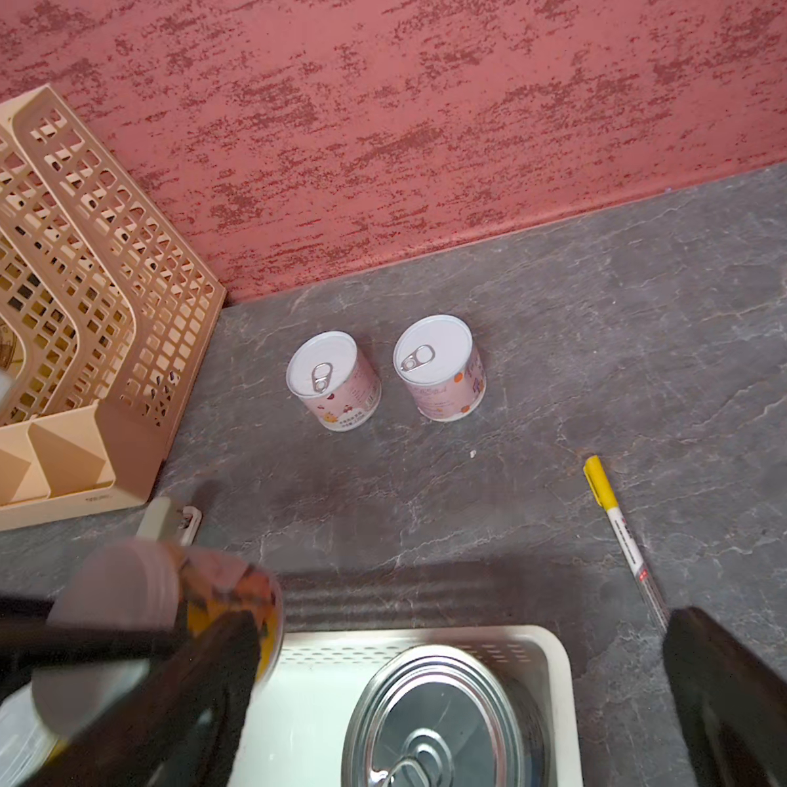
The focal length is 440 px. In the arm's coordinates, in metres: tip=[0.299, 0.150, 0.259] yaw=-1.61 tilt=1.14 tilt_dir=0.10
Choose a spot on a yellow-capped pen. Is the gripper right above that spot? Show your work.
Yellow-capped pen: pixel (595, 473)
Where the gripper would land: (551, 702)
Error right in the picture ≈ 0.043 m
Error up in the picture ≈ 0.147 m
Picture right, in the arm's axes = (cos(yaw), sin(yaw)) = (cos(-1.61), sin(-1.61)) = (-0.039, -0.999)
Picture up, in the arm's axes = (-sin(yaw), cos(yaw)) = (0.999, -0.039)
Move = error right × picture right + error up × picture up = 0.043 × (-0.039, -0.999) + 0.147 × (0.999, -0.039) = (0.145, -0.049) m
Goal = tip + move = (0.299, 0.150) + (0.145, -0.049) = (0.444, 0.101) m
Length of the move = √(0.145² + (-0.049)²) = 0.153 m
Lined up (within 0.02 m)? 0.153 ≥ 0.02, so no
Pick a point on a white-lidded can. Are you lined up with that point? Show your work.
White-lidded can: pixel (332, 378)
Where the gripper would land: (551, 702)
Error right in the picture ≈ -0.179 m
Error up in the picture ≈ 0.242 m
Picture right, in the arm's axes = (cos(yaw), sin(yaw)) = (cos(-1.61), sin(-1.61)) = (-0.039, -0.999)
Picture up, in the arm's axes = (-sin(yaw), cos(yaw)) = (0.999, -0.039)
Move = error right × picture right + error up × picture up = -0.179 × (-0.039, -0.999) + 0.242 × (0.999, -0.039) = (0.249, 0.169) m
Goal = tip + move = (0.299, 0.150) + (0.249, 0.169) = (0.548, 0.319) m
Length of the move = √(0.249² + 0.169²) = 0.301 m
Lined up (within 0.02 m)? 0.301 ≥ 0.02, so no
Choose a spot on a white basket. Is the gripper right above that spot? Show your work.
White basket: pixel (302, 706)
Where the gripper would land: (551, 702)
Error right in the picture ≈ -0.190 m
Error up in the picture ≈ 0.005 m
Picture right, in the arm's axes = (cos(yaw), sin(yaw)) = (cos(-1.61), sin(-1.61)) = (-0.039, -0.999)
Picture up, in the arm's axes = (-sin(yaw), cos(yaw)) = (0.999, -0.039)
Move = error right × picture right + error up × picture up = -0.190 × (-0.039, -0.999) + 0.005 × (0.999, -0.039) = (0.012, 0.190) m
Goal = tip + move = (0.299, 0.150) + (0.012, 0.190) = (0.311, 0.340) m
Length of the move = √(0.012² + 0.190²) = 0.190 m
Lined up (within 0.02 m)? 0.190 ≥ 0.02, so no
